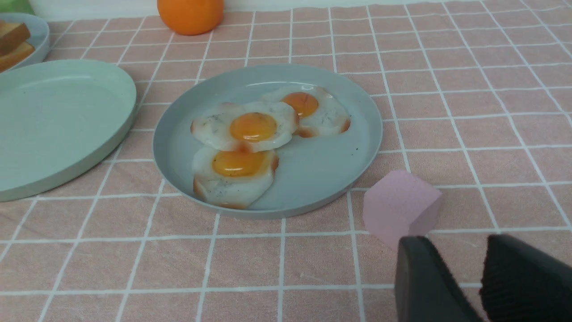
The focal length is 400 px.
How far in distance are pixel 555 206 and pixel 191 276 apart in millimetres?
239

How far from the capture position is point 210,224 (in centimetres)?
28.1

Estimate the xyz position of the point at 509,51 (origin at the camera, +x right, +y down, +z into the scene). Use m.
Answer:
(0.213, -0.116, 0.405)

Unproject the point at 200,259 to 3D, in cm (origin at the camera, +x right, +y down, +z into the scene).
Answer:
(-6.1, 5.9, 26.2)

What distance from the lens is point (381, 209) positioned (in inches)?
9.49

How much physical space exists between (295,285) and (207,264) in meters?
0.059

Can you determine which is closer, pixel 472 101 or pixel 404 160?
pixel 404 160

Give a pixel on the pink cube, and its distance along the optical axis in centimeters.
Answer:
[400,206], 23.7 centimeters

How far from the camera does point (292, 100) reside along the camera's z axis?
14.26 inches

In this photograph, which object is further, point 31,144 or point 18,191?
point 31,144

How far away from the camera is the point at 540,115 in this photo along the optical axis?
331mm

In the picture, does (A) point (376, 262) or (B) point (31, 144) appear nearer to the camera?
(A) point (376, 262)

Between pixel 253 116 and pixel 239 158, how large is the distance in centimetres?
4.9

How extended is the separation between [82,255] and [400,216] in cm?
20.8

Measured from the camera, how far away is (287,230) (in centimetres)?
27.3

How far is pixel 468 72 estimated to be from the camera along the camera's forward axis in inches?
15.16

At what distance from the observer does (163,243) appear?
0.273 m

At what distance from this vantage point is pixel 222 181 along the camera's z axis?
0.296 metres
